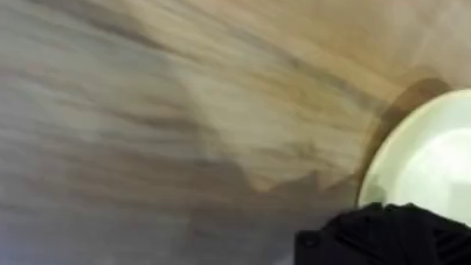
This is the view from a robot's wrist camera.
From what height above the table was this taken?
Approximately 11.9 centimetres.
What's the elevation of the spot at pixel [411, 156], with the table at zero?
Approximately 2.6 centimetres.
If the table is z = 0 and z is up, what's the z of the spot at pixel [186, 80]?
Approximately 0.0 centimetres.
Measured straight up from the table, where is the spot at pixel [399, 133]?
Approximately 1.8 centimetres.
